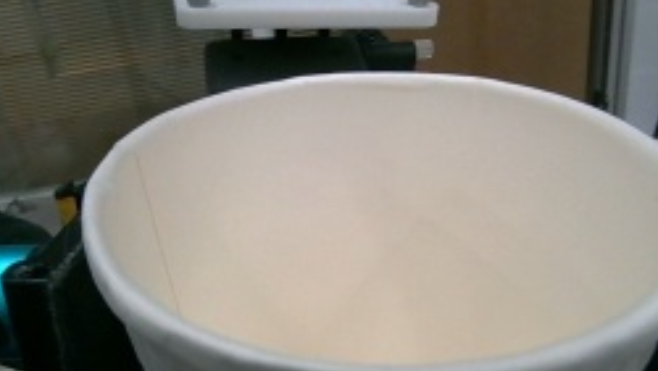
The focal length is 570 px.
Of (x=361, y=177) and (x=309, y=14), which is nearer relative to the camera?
(x=361, y=177)

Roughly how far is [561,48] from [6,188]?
2294mm

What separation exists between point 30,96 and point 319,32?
2.532 metres

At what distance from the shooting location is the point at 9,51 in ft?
7.448

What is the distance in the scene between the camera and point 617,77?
1960mm

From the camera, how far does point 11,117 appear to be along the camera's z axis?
2.365 meters

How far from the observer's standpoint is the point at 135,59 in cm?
236.5

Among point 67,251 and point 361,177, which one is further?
point 361,177

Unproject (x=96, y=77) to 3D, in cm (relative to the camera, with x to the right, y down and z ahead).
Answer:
(-95.5, -43.9, 236.3)

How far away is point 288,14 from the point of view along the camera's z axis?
135 mm

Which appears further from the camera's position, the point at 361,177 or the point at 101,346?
the point at 361,177

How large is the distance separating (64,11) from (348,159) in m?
2.475

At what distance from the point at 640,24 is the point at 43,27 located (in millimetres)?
2138

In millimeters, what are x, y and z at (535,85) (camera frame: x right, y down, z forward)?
(697, -334, 1977)

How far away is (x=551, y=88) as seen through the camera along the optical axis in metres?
1.987

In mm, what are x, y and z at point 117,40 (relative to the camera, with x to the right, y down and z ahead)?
(-849, -576, 2322)

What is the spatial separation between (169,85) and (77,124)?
0.427 meters

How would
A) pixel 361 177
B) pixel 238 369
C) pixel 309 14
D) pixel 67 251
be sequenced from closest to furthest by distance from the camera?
pixel 238 369, pixel 67 251, pixel 361 177, pixel 309 14

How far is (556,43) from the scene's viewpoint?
193.9cm

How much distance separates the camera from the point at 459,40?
189.9 centimetres

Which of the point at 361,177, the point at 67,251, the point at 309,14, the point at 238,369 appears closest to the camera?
the point at 238,369

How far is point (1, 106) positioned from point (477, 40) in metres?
1.884

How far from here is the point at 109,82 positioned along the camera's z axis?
2379 mm
